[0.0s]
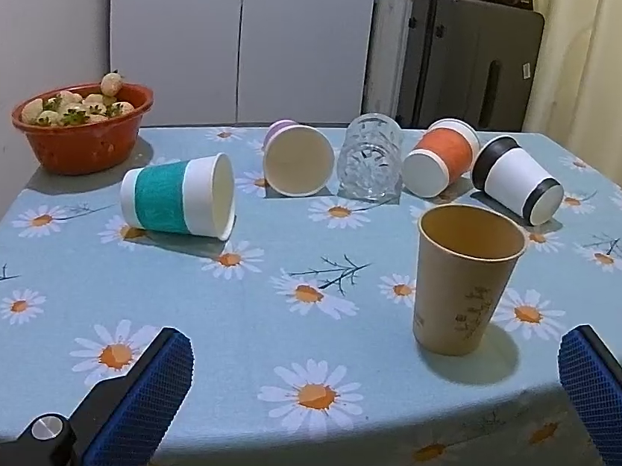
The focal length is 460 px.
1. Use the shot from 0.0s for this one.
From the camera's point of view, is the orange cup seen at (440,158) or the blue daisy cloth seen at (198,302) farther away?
the orange cup
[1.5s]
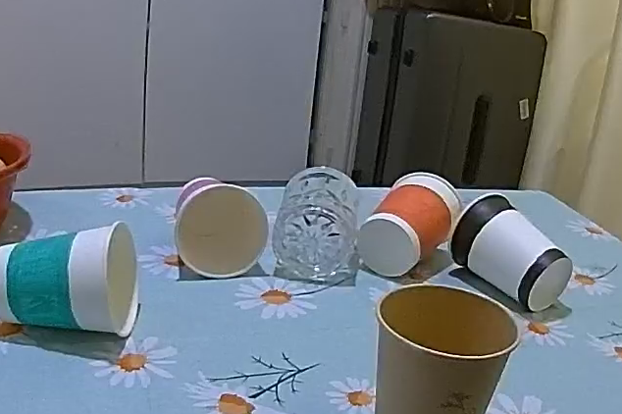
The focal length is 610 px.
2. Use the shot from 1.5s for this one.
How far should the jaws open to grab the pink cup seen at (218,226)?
about 7.6 centimeters
